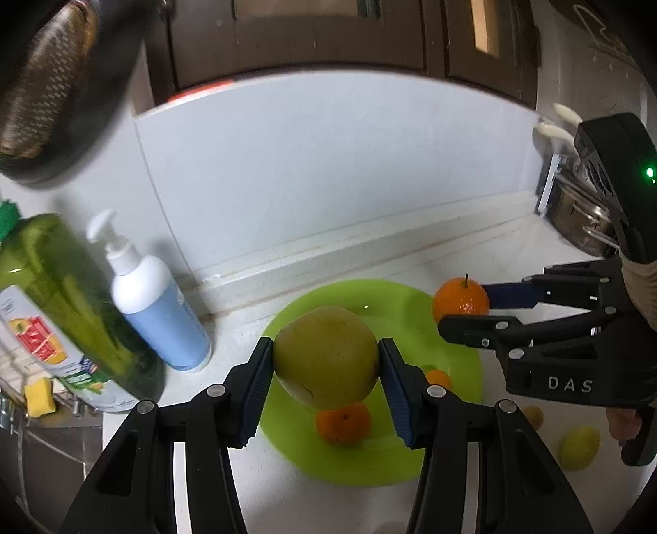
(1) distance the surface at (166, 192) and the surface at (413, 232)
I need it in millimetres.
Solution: about 314 millimetres
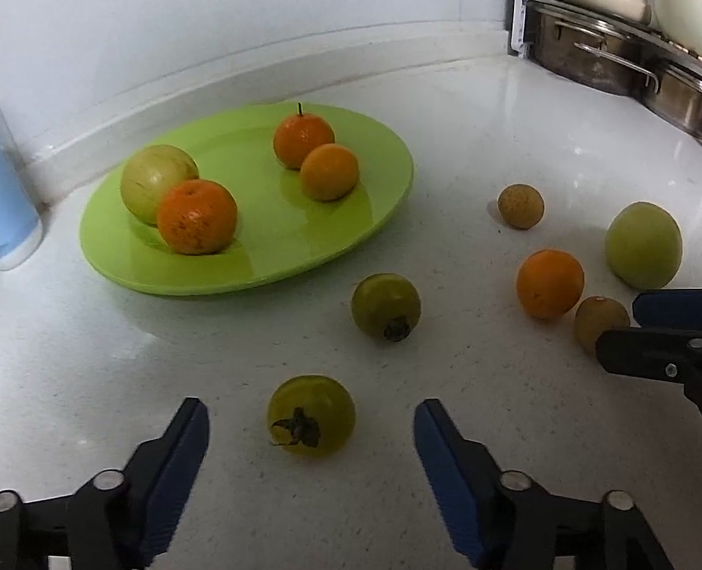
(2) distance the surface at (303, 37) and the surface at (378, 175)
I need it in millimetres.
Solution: about 250 millimetres
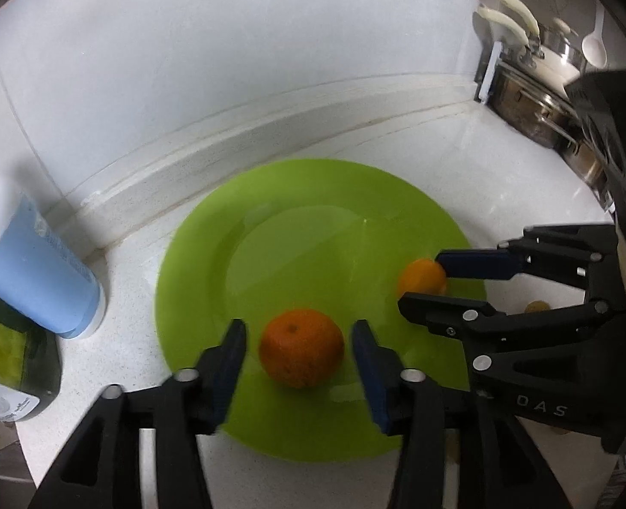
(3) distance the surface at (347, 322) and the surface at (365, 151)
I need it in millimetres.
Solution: about 194 millimetres
